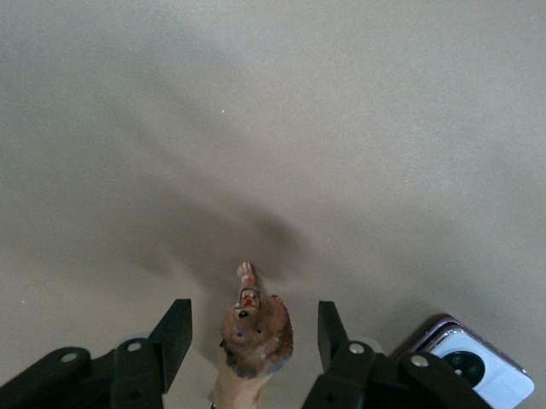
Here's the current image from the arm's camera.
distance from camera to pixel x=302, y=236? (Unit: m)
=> Around 0.190 meters.
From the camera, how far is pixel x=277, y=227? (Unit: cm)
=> Around 18.9 centimeters.
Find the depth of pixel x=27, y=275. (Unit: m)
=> Around 0.200 meters.
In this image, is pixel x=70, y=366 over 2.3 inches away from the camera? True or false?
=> True.
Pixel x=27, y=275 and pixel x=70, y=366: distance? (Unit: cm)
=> Around 13.1 centimeters.
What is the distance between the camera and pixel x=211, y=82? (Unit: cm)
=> Around 16.8 centimeters.
